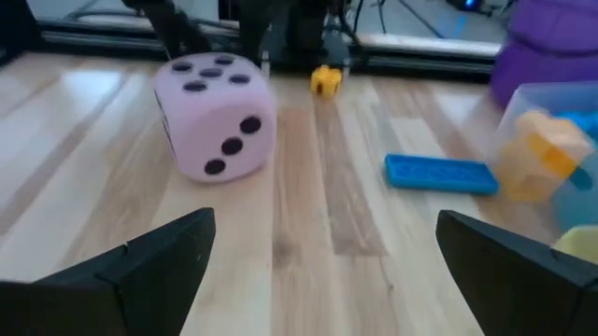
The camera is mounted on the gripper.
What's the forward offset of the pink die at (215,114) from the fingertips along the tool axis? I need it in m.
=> 0.111
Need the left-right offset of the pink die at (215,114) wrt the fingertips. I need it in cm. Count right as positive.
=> -6.9
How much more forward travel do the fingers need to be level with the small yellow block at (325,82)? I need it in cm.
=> 28.7
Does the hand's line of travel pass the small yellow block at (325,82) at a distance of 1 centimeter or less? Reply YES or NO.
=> NO
